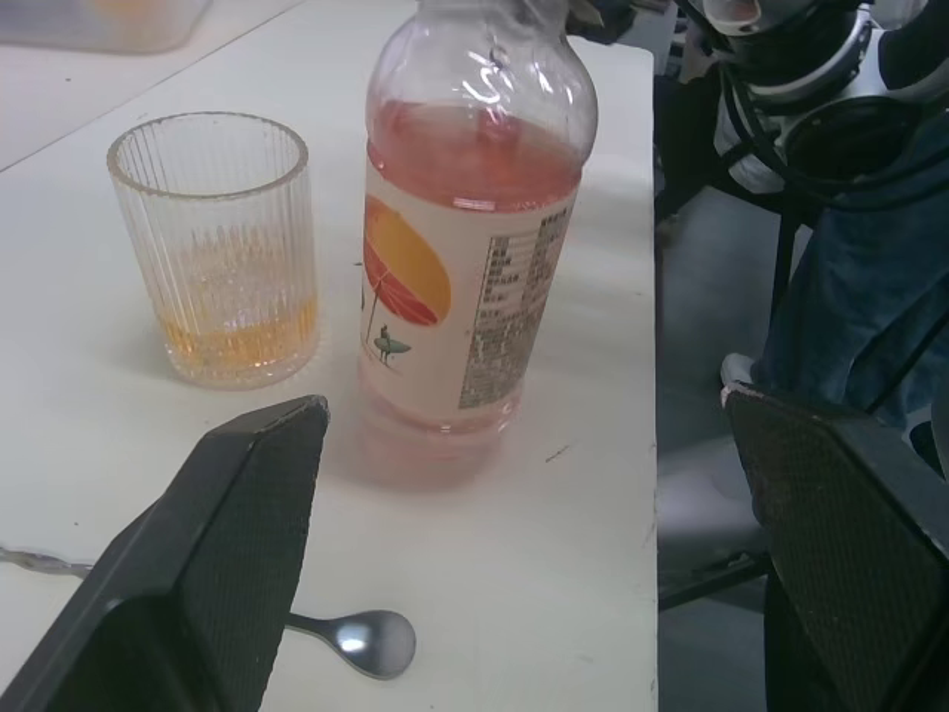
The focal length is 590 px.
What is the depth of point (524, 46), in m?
0.149
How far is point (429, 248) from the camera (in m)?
0.159
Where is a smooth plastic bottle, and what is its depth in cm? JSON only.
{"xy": [482, 100], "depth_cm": 14.8}
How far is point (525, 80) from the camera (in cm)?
15.0
